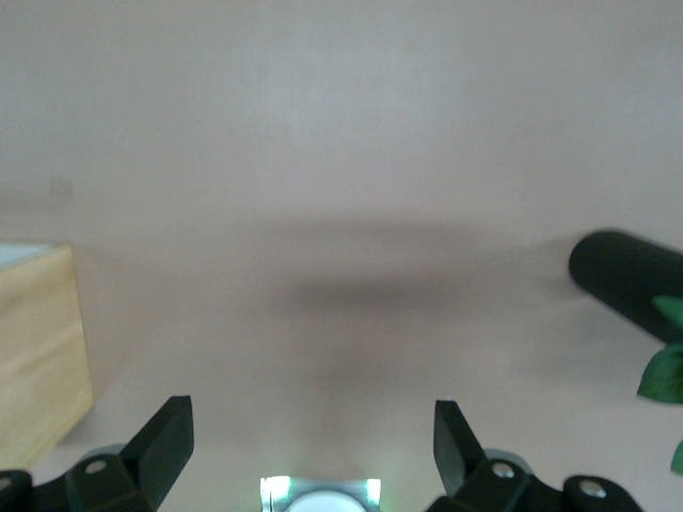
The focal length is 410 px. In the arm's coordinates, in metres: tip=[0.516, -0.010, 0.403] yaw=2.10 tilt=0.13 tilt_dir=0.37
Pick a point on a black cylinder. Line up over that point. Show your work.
Black cylinder: pixel (624, 282)
Going straight down, the gripper lands at: (339, 230)
Gap right in the picture ≈ 0.315 m
Gap up in the picture ≈ -0.040 m
Picture right, in the arm's axes = (cos(yaw), sin(yaw)) = (cos(2.10), sin(2.10)) = (-0.505, 0.863)
Picture up, in the arm's axes = (-sin(yaw), cos(yaw)) = (-0.863, -0.505)
Move = gap right × picture right + gap up × picture up = 0.315 × (-0.505, 0.863) + (-0.040) × (-0.863, -0.505) = (-0.125, 0.292) m
New position = tip + move = (0.516, -0.010) + (-0.125, 0.292) = (0.391, 0.282) m
Length of the move = √((-0.125)² + 0.292²) = 0.318 m
Lined up before the move (within 0.02 m)? 0.318 ≥ 0.02, so no
